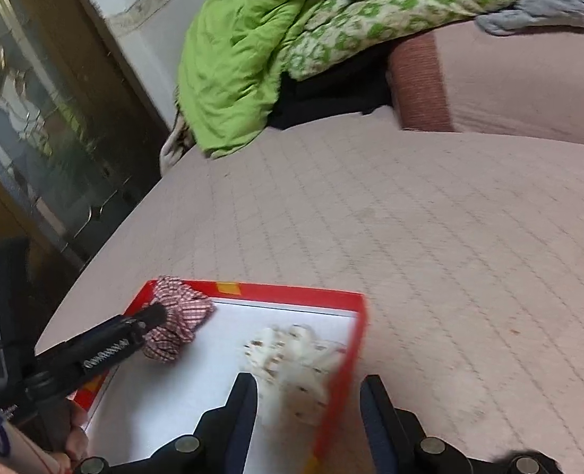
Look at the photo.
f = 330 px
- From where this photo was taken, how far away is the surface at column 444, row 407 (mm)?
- 175 millimeters or so.
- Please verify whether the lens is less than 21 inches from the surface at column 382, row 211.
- Yes.
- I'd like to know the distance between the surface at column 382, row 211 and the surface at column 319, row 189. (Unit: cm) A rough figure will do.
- It's about 11 centimeters.
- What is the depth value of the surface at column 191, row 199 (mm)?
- Approximately 571 millimeters.
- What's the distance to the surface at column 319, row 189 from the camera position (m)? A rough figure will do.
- Roughly 0.43 meters.
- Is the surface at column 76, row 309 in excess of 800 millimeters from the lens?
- No.
